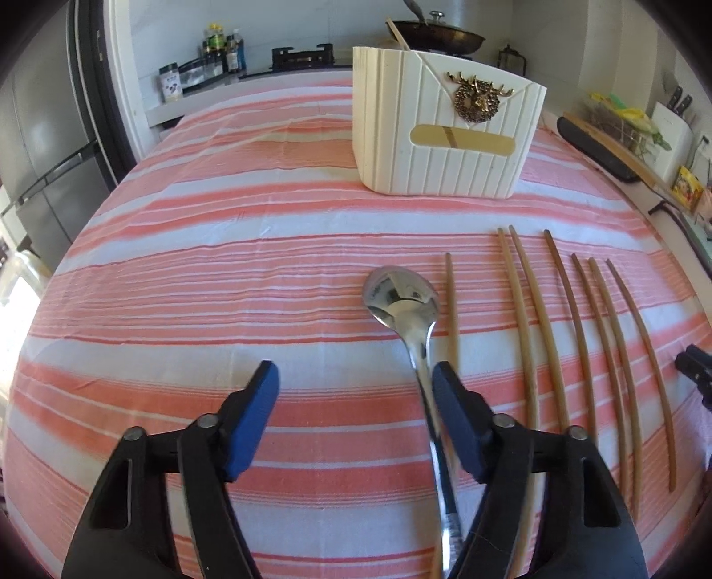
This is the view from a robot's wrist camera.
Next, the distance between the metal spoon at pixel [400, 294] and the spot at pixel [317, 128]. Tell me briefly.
Around 29.8cm, point to point.
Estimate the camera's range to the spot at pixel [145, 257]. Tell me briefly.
About 17.8cm from the camera.
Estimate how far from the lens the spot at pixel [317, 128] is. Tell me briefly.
Maybe 32.3cm.
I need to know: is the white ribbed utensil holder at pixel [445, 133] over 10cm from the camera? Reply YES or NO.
YES
